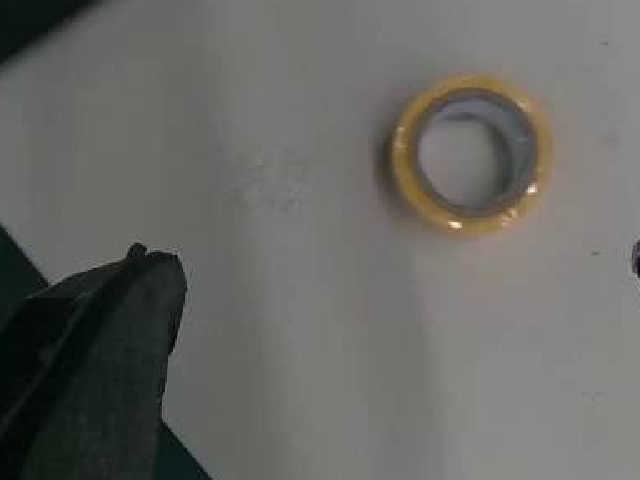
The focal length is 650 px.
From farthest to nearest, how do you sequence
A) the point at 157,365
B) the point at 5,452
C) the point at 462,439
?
the point at 462,439 → the point at 157,365 → the point at 5,452

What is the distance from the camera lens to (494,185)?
0.515 feet

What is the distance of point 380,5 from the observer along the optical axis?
0.165m

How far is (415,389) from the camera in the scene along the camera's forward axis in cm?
15.3

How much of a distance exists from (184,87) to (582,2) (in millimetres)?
105

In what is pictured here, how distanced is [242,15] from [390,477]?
0.119 meters

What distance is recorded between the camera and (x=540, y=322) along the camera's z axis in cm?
15.2

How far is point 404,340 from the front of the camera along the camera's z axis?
15.5 centimetres

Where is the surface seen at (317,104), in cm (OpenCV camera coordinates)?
(-0.1, -3.4, 16.4)

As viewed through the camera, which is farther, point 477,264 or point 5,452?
point 477,264

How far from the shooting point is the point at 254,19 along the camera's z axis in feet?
0.549

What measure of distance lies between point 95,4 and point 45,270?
69mm

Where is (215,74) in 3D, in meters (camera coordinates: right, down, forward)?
(-0.026, -0.042, 0.166)

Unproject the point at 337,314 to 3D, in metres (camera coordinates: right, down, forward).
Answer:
(0.004, 0.017, 0.157)

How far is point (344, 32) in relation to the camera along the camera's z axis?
0.165 meters

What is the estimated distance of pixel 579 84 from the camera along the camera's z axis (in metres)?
0.158

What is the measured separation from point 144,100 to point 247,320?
61 millimetres

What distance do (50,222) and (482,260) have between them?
0.346 ft

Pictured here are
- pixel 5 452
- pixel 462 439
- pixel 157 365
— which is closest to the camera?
pixel 5 452

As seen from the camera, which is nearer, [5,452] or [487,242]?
[5,452]

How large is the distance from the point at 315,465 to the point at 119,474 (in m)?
0.083

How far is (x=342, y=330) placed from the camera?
156 millimetres

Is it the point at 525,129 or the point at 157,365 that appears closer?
the point at 157,365
